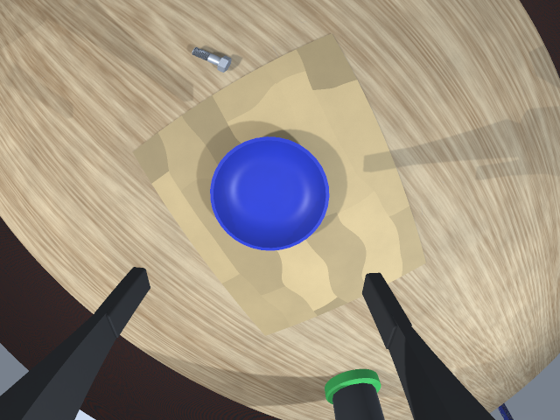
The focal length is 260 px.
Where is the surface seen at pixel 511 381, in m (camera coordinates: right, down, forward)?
(0.668, 0.494, 0.434)

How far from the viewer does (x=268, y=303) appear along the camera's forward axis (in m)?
0.29

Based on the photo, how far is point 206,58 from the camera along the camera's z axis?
191 millimetres

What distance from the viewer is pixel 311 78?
20.5 centimetres

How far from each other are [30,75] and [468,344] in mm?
761

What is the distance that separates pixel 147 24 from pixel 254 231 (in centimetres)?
22.7

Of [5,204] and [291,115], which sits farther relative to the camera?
[5,204]

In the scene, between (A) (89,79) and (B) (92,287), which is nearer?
(A) (89,79)

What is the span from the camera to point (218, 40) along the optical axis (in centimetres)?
19.3

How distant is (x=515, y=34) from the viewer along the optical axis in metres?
0.17

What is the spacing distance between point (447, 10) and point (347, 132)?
178 mm

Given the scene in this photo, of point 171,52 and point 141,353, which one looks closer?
point 171,52

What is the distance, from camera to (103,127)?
217mm

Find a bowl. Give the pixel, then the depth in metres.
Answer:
[269, 193], 0.237 metres

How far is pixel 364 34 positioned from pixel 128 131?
23.8 centimetres

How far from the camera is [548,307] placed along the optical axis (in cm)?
32.8

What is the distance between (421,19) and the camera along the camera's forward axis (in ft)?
0.59

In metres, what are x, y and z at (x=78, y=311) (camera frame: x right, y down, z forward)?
(-1.490, 0.747, 1.453)

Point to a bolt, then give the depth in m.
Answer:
[213,59], 0.190 m
